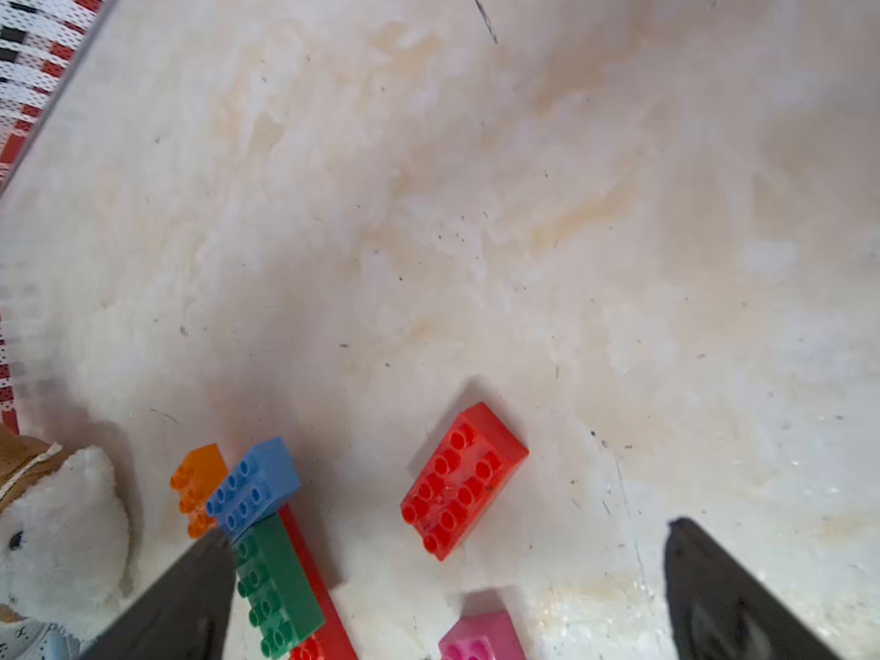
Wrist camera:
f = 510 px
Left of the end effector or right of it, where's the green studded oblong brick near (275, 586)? left
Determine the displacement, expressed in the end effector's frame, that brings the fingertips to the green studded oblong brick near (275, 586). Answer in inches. 3.7 in to the left, 7.3 in down and 4.7 in forward
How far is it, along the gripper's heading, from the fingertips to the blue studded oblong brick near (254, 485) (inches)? 5.6 in
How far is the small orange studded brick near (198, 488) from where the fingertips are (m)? 0.294 m
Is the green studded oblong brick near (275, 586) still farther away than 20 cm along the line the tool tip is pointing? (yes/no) no
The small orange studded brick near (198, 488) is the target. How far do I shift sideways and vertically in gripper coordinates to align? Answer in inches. 6.3 in to the left and 6.9 in down
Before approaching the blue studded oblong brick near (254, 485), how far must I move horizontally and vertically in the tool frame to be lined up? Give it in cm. 10.6 cm to the left and 13.9 cm down
